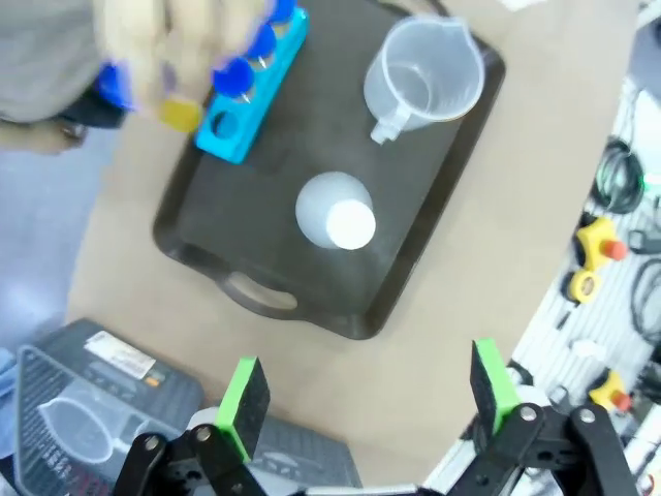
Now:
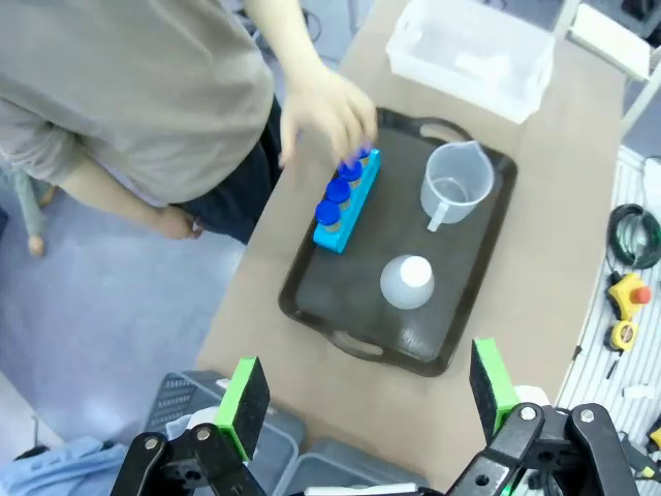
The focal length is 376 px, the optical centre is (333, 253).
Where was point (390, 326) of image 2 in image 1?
[309, 268]
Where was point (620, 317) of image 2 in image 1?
[583, 265]
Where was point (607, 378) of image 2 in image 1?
[557, 328]
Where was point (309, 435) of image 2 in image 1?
[207, 397]
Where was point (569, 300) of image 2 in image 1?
[541, 250]
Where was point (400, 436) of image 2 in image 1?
[316, 401]
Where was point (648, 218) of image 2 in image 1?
[632, 158]
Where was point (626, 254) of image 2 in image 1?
[601, 192]
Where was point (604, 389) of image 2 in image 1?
[552, 338]
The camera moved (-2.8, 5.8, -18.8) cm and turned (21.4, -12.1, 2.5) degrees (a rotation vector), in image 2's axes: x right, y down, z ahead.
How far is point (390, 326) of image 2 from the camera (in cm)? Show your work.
Same point in image 1: (309, 268)
Lens distortion: small
With the camera's turn undone = (309, 268) rotated by (-21.4, 12.1, -2.5) degrees = (395, 419)
Parallax in y = 419 − 326 = 93 px
Pixels from centre = 419 − 253 = 166 px
Depth = (focal length × move down − pixels from centre × move ahead) / parallax = (376 × 5.8 − 166 × (-18.8)) / 93 = (2180.8 − (-3120.8)) / 93 = 5301.6 / 93 = 57.0 cm
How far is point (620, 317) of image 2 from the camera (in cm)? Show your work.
Same point in image 1: (583, 265)
Lens distortion: too large to triangulate
Estimated depth ≈ 64.2 cm
